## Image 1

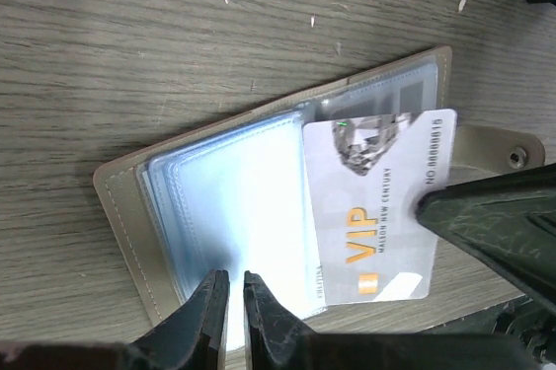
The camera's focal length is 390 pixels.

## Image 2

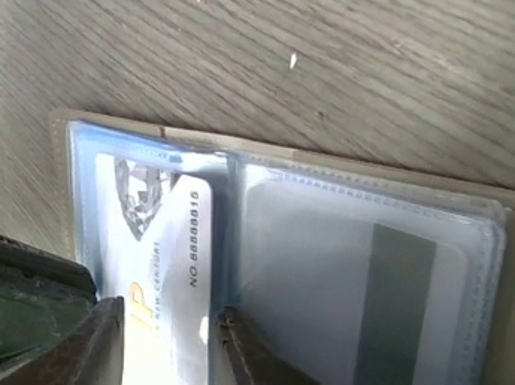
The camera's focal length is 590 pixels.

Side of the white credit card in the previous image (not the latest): right.
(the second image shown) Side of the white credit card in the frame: left.
